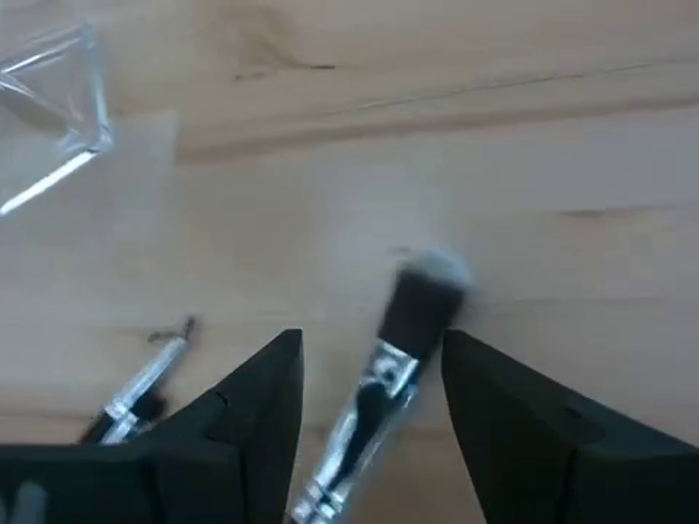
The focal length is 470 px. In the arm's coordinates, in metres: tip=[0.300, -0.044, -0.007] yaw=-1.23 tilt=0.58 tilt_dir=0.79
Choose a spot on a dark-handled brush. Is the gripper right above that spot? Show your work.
Dark-handled brush: pixel (402, 328)
Spot straight below the gripper: (383, 343)
Error right in the picture ≈ 0.005 m
Error up in the picture ≈ 0.005 m
Picture right, in the arm's axes = (cos(yaw), sin(yaw)) = (cos(-1.23), sin(-1.23)) = (0.334, -0.942)
Picture up, in the arm's axes = (-sin(yaw), cos(yaw)) = (0.942, 0.334)
Move = error right × picture right + error up × picture up = 0.005 × (0.334, -0.942) + 0.005 × (0.942, 0.334) = (0.006, -0.003) m
New position = tip + move = (0.300, -0.044) + (0.006, -0.003) = (0.306, -0.047) m
Length of the move = √(0.006² + (-0.003)²) = 0.007 m
Lined up (within 0.02 m)? 0.007 < 0.02, so yes
